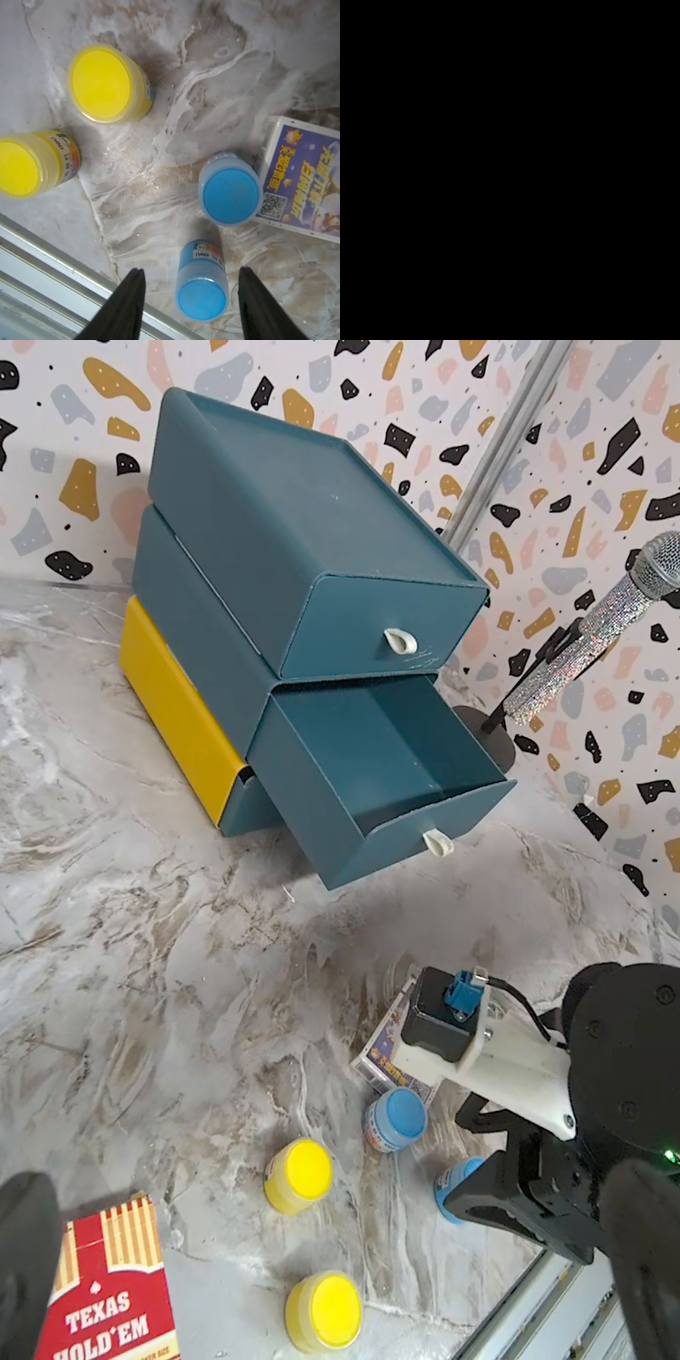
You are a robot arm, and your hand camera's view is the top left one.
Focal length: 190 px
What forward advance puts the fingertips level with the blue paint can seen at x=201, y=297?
~9 mm
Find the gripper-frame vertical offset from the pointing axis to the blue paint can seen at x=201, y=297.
Down: 29 mm
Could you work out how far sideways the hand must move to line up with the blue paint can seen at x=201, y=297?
Right: 5 mm
